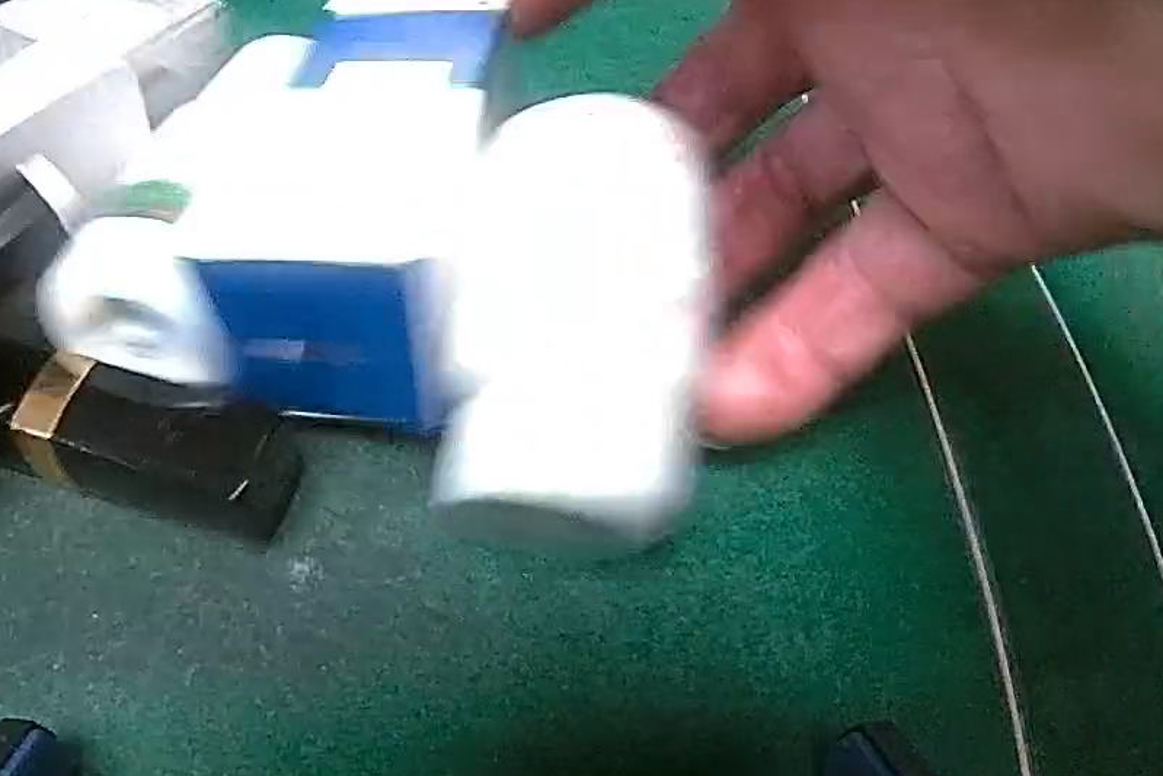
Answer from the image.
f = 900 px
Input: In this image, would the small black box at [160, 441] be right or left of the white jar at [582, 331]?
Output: left
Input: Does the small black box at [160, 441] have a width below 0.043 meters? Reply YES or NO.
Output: YES
